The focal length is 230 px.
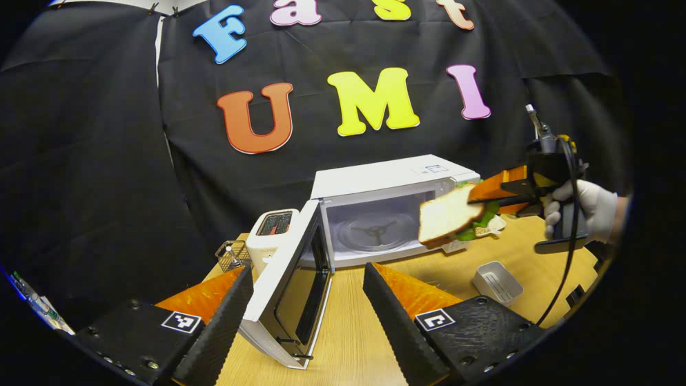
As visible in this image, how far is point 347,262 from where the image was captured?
52.3 centimetres

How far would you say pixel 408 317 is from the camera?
0.082 m

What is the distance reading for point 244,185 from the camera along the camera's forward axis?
761mm

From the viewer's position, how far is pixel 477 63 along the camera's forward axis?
27.22 inches

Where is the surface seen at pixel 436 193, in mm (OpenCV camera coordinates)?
(212, 5, 468)

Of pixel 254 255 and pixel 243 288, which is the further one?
pixel 254 255

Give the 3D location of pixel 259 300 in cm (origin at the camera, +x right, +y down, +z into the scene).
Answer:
(-7.5, 12.0, 17.9)

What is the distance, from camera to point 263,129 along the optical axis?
0.724 meters

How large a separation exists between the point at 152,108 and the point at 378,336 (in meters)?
1.028

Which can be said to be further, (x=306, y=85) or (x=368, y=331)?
(x=306, y=85)

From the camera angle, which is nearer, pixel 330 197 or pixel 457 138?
pixel 330 197

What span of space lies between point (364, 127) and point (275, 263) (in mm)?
676

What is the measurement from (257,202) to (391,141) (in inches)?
22.63

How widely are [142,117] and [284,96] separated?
0.557m

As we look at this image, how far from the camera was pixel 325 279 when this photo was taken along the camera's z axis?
1.472 feet

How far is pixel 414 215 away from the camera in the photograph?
2.086 ft

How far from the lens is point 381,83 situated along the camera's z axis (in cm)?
73.6

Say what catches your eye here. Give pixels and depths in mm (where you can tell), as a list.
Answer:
- glass turntable (373, 233)
- white toaster (273, 233): 468 mm
- sandwich (448, 216)
